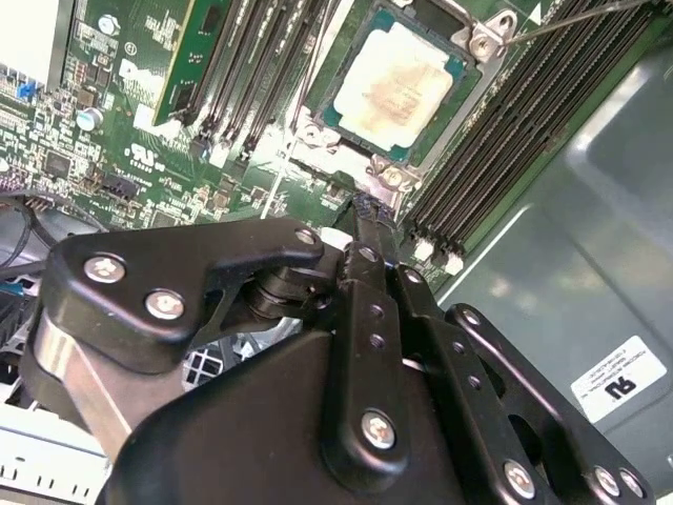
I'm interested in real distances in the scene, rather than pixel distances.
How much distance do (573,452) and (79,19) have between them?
0.231 m

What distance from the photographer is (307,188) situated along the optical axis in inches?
8.69

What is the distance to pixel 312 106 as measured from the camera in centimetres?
19.5

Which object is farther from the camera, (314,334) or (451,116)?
(451,116)

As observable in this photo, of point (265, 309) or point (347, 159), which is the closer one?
point (265, 309)

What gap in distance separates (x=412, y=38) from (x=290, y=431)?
16.6cm

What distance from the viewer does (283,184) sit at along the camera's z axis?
0.720 feet

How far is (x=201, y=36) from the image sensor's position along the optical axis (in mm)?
162

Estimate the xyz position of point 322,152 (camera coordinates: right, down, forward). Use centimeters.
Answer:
(-0.6, -4.8, 20.2)

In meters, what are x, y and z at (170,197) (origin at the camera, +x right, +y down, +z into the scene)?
(-0.088, -0.029, 0.224)

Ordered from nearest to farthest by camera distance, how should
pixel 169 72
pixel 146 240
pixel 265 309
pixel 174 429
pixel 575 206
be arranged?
pixel 174 429 → pixel 146 240 → pixel 265 309 → pixel 169 72 → pixel 575 206

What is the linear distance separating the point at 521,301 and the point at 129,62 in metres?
0.210

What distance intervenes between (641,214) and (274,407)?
161 millimetres

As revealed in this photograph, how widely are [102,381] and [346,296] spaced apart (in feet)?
0.165

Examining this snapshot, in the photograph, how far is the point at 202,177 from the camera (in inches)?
8.54

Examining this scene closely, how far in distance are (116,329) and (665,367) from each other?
0.152 meters

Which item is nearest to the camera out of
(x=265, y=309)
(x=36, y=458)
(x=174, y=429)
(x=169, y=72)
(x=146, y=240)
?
(x=174, y=429)

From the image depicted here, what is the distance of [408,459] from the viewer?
0.061 metres

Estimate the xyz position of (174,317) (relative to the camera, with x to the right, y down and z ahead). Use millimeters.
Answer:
(-26, 11, 68)

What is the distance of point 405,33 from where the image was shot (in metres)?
0.173

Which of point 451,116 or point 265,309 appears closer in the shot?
point 265,309

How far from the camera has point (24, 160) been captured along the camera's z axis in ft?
0.694

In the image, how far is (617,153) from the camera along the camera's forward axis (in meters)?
0.181
